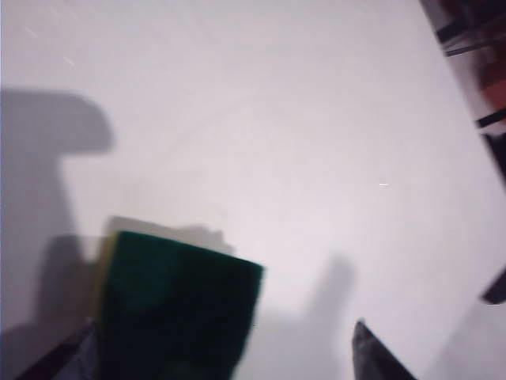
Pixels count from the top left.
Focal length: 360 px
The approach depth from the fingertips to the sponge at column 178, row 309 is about 3.7 centimeters.
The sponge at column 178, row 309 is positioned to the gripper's left.
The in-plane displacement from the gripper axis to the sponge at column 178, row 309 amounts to 2.3 centimeters to the left and 3.1 centimeters down.
